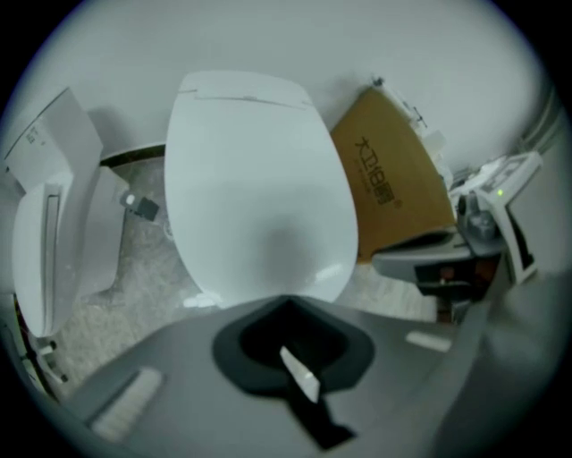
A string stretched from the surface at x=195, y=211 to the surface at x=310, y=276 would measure 20.6 centimeters.
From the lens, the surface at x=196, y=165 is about 18.1 centimeters away.
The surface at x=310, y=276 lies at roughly 21.7 centimeters from the camera.
